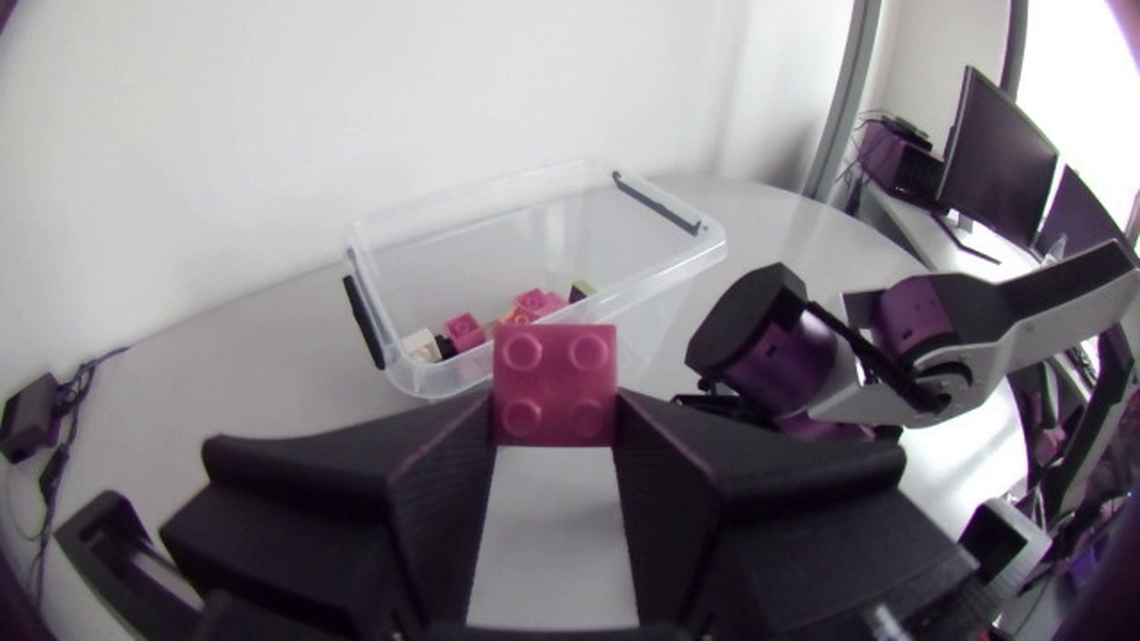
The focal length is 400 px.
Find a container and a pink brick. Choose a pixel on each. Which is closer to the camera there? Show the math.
Container: pixel (556, 225), depth: about 43.6 cm
Pink brick: pixel (556, 358), depth: about 9.7 cm
Depths: 9.7 < 43.6
Closer to the camera: pink brick
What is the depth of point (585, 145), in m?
0.692
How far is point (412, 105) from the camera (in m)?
0.488
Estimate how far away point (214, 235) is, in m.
0.411
